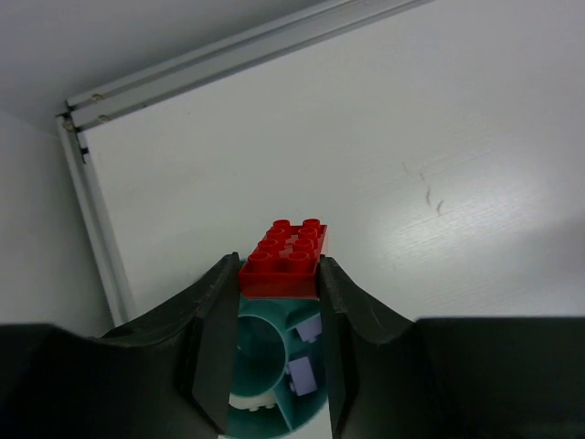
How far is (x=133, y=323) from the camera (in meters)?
0.080

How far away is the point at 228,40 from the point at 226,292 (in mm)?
405

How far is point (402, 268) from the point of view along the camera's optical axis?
15.28 inches

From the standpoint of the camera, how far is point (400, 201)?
396mm

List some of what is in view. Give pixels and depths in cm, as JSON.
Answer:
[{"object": "metal rail", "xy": [228, 50], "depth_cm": 43.7}, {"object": "teal compartment bowl", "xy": [260, 352], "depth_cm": 36.1}]

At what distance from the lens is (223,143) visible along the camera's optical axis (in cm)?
41.4

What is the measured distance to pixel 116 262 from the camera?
421mm

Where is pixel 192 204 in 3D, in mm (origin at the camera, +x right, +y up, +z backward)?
(-118, 18, -408)

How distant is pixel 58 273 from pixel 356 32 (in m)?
0.452

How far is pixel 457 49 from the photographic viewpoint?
41.3 cm

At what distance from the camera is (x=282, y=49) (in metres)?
0.429

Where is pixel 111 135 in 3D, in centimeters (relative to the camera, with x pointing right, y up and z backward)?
(-21.8, 9.9, -42.1)

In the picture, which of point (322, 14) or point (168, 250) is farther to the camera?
point (322, 14)

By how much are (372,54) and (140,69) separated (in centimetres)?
28.2

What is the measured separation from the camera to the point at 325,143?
408mm

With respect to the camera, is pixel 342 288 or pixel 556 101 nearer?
pixel 342 288

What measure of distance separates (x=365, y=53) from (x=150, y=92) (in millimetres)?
261

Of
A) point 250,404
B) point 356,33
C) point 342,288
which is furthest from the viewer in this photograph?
point 356,33
